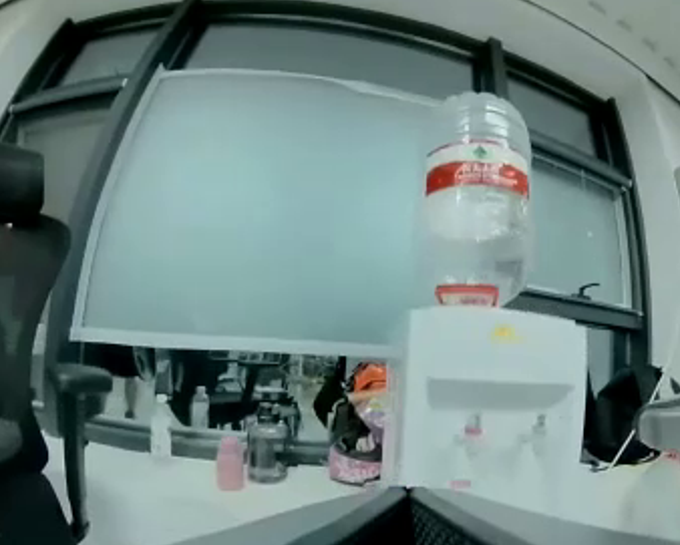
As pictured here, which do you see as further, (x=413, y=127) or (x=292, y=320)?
(x=413, y=127)

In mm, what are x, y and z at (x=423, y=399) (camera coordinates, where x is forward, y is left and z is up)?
(362, -107, -165)

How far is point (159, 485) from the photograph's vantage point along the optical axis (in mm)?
639

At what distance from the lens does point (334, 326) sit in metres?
1.050

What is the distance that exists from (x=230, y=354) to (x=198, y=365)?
129 millimetres

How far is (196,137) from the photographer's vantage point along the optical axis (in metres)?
1.212

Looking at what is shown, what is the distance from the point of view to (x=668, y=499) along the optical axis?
390 millimetres

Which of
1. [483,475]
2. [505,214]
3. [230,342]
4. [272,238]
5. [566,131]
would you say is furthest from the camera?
[566,131]

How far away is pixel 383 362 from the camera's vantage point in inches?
40.19

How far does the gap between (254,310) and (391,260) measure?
517 mm

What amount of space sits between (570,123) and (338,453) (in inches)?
83.89

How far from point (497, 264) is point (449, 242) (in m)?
0.089

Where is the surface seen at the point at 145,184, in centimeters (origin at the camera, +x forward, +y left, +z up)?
(115.1, 75.6, 36.7)

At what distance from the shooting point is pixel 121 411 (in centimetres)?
100.0

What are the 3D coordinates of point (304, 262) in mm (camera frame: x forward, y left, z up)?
(1102, 124, 37)

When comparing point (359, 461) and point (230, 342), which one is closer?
point (359, 461)

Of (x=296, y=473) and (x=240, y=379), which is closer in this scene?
(x=296, y=473)

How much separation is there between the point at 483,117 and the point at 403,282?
669 mm

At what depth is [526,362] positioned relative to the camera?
1.177ft

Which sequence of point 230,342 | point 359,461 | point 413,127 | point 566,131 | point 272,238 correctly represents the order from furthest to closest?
point 566,131 > point 413,127 > point 272,238 > point 230,342 > point 359,461

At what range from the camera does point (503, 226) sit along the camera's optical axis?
0.471m

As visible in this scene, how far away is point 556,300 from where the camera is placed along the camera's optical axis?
3.428 ft

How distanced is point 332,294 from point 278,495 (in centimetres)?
66.2
